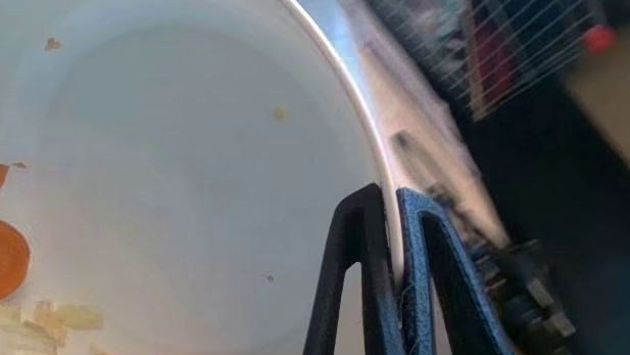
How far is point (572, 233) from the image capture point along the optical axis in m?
1.00

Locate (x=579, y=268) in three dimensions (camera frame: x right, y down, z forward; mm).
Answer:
(391, 135, 946)

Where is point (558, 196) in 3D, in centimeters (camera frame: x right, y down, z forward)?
(40.0, 3.3, 106.4)

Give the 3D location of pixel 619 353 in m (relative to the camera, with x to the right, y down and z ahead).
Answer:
(0.392, 0.226, 0.812)

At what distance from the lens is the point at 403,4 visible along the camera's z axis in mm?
1042

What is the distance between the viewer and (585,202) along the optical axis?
1.02 m

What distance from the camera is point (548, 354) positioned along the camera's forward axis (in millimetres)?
577

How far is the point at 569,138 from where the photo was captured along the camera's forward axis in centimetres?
109.1

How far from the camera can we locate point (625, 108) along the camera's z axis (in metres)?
1.04

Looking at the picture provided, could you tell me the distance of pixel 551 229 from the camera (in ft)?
3.37

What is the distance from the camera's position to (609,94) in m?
1.07

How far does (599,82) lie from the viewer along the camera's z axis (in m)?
1.11
